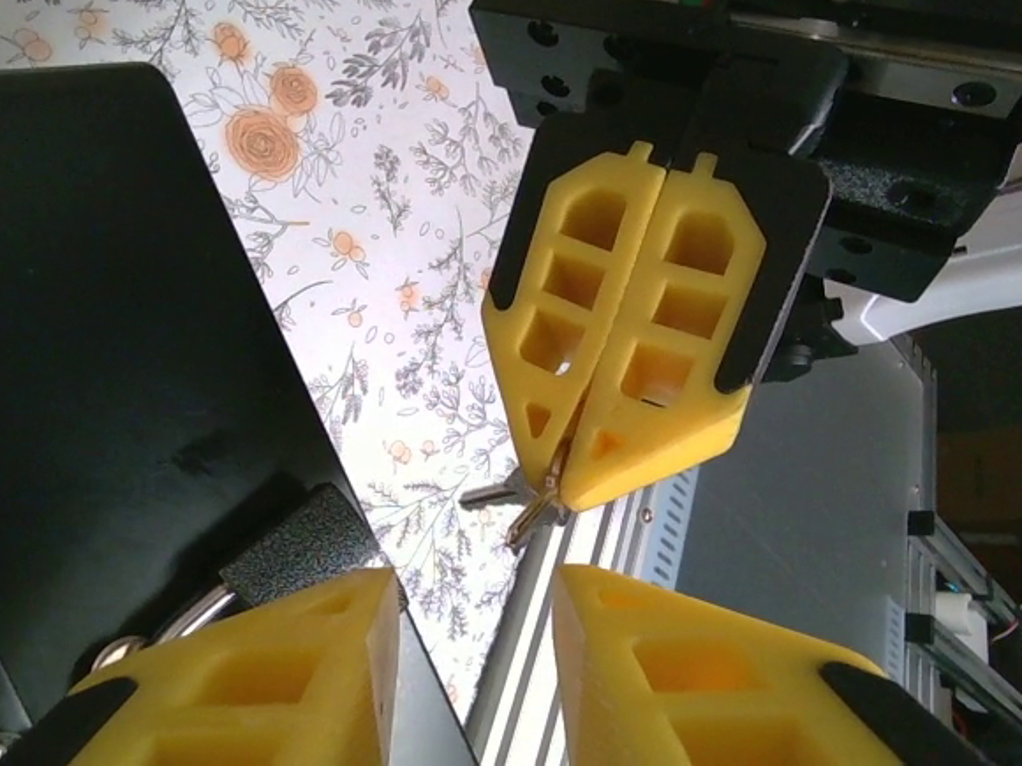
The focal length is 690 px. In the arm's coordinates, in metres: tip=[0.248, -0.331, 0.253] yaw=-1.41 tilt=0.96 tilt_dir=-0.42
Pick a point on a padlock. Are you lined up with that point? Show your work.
Padlock: at (296, 541)
Spot straight below the gripper: (107, 574)
Gap right in the picture ~ -0.005 m, after correcting for the viewing angle (in raw pixels, the point is right of the landing spot)
Gap up in the picture ~ 0.009 m
Picture right, in the arm's axes = (cos(yaw), sin(yaw)) = (cos(-1.41), sin(-1.41)) = (0.160, -0.987)
Picture up, in the arm's axes = (-sin(yaw), cos(yaw)) = (0.987, 0.160)
Move = gap right * picture right + gap up * picture up = -0.005 * (0.160, -0.987) + 0.009 * (0.987, 0.160) = (0.008, 0.006) m
Goal = tip + move = (0.248, -0.331) + (0.008, 0.006) = (0.256, -0.325) m
Length of the move = sqrt(0.008**2 + 0.006**2) = 0.010 m
Lined up (within 0.02 m)? 0.010 < 0.02, so yes
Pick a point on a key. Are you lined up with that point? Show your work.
Key: at (538, 506)
Spot straight below the gripper: (107, 574)
Gap right in the picture ~ 0.027 m
Gap up in the picture ~ 0.014 m
Picture right, in the arm's axes = (cos(yaw), sin(yaw)) = (cos(-1.41), sin(-1.41)) = (0.160, -0.987)
Picture up, in the arm's axes = (-sin(yaw), cos(yaw)) = (0.987, 0.160)
Move = gap right * picture right + gap up * picture up = 0.027 * (0.160, -0.987) + 0.014 * (0.987, 0.160) = (0.018, -0.024) m
Goal = tip + move = (0.248, -0.331) + (0.018, -0.024) = (0.266, -0.355) m
Length of the move = sqrt(0.018**2 + (-0.024)**2) = 0.030 m
Lined up (within 0.02 m)? 0.030 >= 0.02, so no
